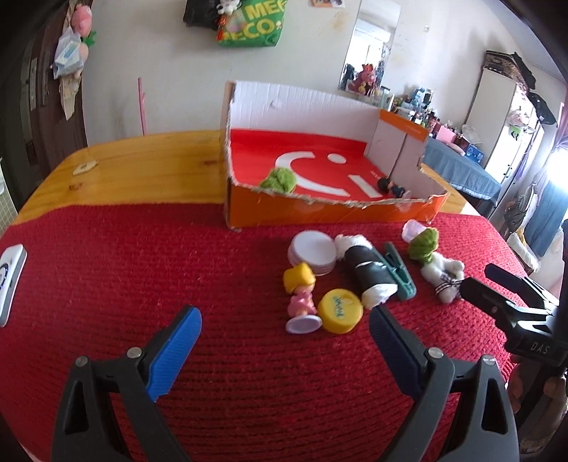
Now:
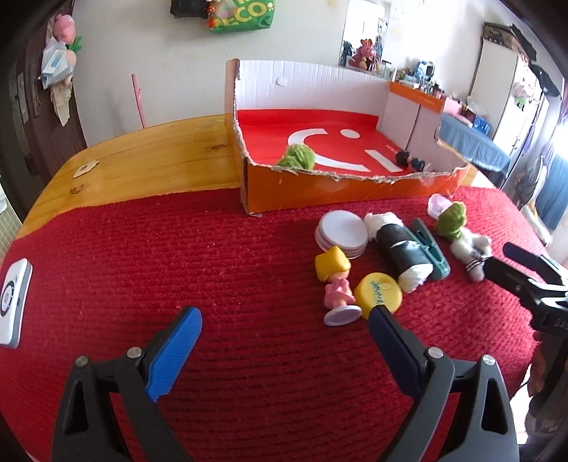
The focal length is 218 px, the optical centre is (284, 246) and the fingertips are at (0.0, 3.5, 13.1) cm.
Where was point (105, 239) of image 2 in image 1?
[99, 237]
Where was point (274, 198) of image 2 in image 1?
[253, 216]
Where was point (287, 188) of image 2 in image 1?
[265, 208]
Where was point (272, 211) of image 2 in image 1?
[251, 227]
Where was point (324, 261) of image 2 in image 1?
[290, 275]
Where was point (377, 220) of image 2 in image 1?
[346, 242]
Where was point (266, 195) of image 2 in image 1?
[246, 213]
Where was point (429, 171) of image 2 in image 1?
[407, 197]
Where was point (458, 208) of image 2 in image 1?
[430, 234]
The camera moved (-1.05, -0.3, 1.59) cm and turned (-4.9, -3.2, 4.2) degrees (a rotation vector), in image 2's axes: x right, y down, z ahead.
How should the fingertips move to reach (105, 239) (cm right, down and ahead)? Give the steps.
Same point in image 1: (99, 237)
Lens distortion: too large to triangulate
Depth by eye ~ 14.2 cm
Right of the camera ~ -15.4 cm
Down from the camera ~ -0.6 cm
From the fingertips = (right, down, depth) - fingertips = (-15.4, -0.6, 14.2) - (0.0, 3.5, 13.1) = (-15.4, -4.1, 1.1) cm
Would closing now pinch that exact spot? no
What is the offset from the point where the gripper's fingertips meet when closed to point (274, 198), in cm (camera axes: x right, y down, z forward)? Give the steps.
Same point in image 1: (253, 216)
Lens distortion: small
Without the rotation = (253, 216) rotated by (4.9, 3.2, -4.2) degrees = (262, 199)
Shift in x = 262 - 274 = -12 px
Pixels from centre = 262 - 284 = -22 px
Depth = (focal length * move right - pixels from centre * move ahead) / shift = (218 * (-1.05) - (-22) * 1.59) / (-12) = (-228.9 - (-34.98)) / (-12) = -193.92 / (-12) = 16.2 cm
Right of the camera = (x - centre x) * depth / focal length = (274 - 284) * 16.2 / 218 = -0.7 cm
Down from the camera = (y - centre y) * depth / focal length = (198 - 246) * 16.2 / 218 = -3.6 cm
From the fingertips = (right, down, depth) - fingertips = (-0.7, -3.6, 16.2) - (0.0, 3.5, 13.1) = (-0.7, -7.1, 3.1) cm
Would closing now pinch that exact spot? no
